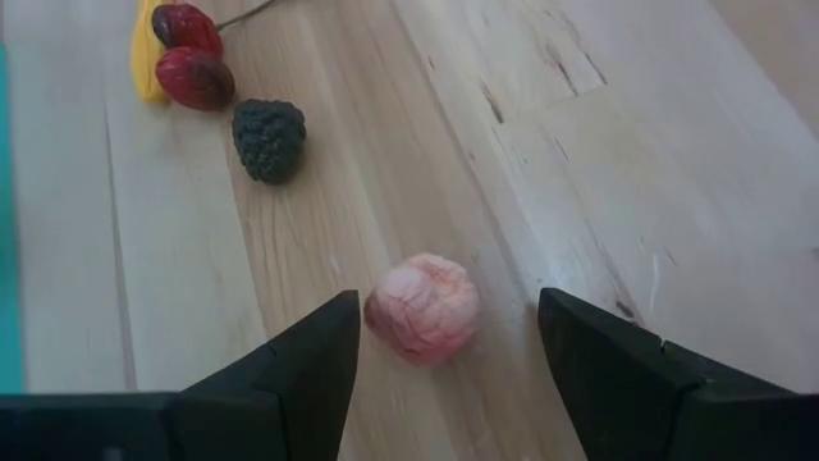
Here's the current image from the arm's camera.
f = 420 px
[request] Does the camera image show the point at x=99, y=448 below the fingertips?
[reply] Yes.
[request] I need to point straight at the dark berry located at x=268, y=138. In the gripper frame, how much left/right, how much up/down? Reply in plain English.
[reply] To line the gripper up with the dark berry located at x=268, y=138 in its own frame, it should move 55 millimetres left and 38 millimetres up.
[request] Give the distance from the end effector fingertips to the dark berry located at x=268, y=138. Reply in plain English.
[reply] The dark berry located at x=268, y=138 sits 76 millimetres from the gripper's fingertips.
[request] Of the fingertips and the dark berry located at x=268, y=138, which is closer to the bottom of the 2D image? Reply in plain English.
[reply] The fingertips are nearer the bottom of the 2D image than the dark berry located at x=268, y=138.
